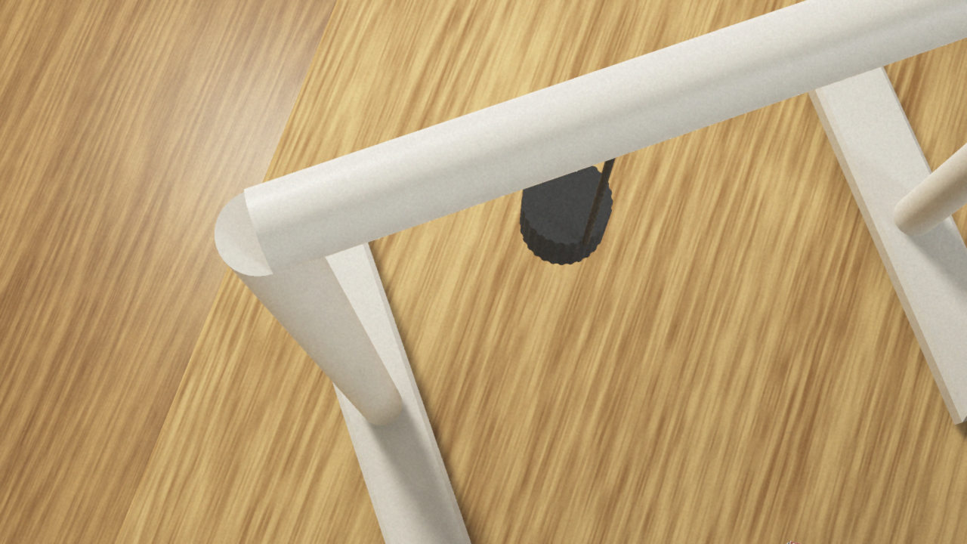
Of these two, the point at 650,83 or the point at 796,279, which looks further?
the point at 796,279

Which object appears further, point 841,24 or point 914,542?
point 914,542

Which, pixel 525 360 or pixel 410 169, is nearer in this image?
pixel 410 169

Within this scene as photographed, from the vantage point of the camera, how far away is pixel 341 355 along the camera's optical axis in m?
0.308

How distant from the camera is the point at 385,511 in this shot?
45.5 cm

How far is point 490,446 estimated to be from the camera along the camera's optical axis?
18.59 inches

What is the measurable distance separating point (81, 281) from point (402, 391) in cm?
101.7

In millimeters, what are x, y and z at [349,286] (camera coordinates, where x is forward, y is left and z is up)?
(474, 52, -6)

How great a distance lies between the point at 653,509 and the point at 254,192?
0.293 metres

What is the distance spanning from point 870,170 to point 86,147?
1128 millimetres

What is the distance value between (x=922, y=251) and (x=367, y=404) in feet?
0.750

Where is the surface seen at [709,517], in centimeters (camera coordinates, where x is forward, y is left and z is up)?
(46.6, -8.6, -9.4)

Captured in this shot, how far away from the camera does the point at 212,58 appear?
1.449 m

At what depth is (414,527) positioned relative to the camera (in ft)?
1.488

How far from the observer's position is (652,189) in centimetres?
49.5

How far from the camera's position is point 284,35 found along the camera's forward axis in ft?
4.773

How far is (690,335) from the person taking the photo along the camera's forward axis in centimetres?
48.2
